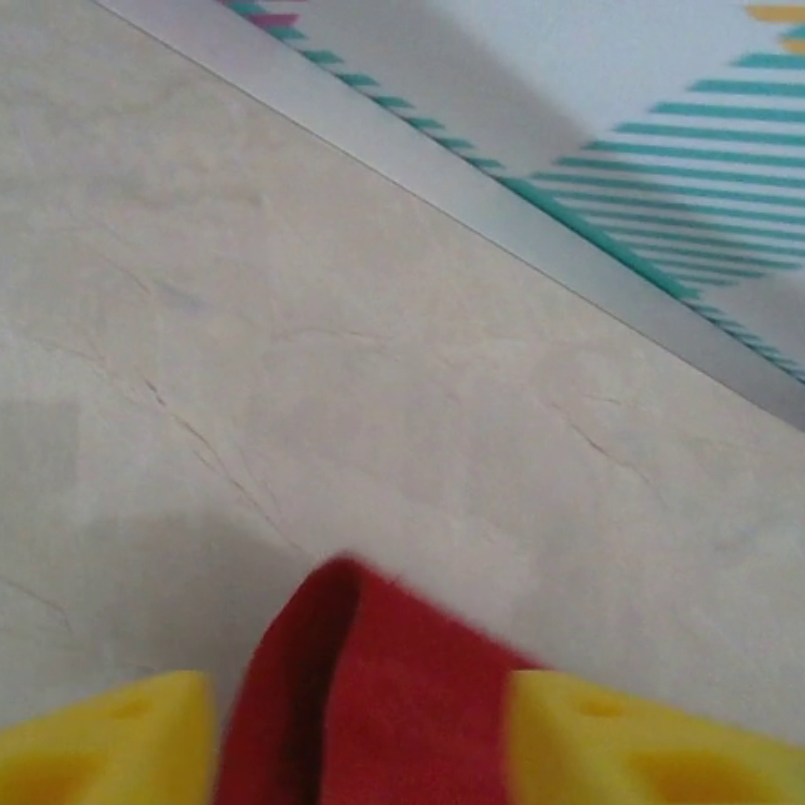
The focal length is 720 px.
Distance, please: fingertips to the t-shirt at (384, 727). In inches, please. 3.5 in
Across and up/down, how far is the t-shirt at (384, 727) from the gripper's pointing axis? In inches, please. 0.3 in to the right, 2.7 in down
